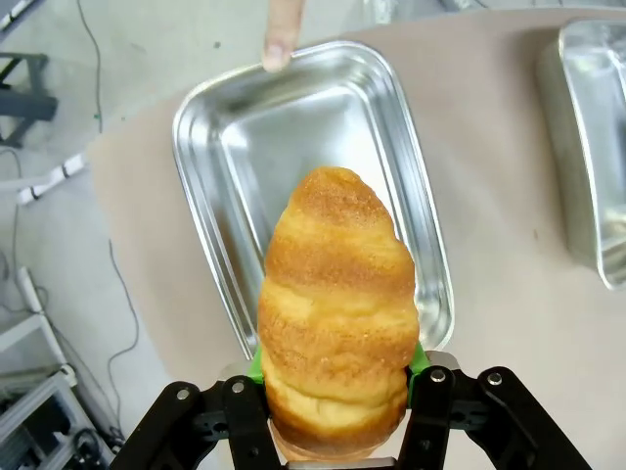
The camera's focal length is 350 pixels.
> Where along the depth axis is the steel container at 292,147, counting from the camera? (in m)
About 0.229 meters.
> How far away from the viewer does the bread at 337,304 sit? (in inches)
About 3.8 inches.
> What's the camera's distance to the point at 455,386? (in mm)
About 99 millimeters.
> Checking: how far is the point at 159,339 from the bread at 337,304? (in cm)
About 22.8 centimeters.
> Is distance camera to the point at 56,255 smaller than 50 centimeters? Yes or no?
No.
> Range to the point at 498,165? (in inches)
About 8.8 inches.
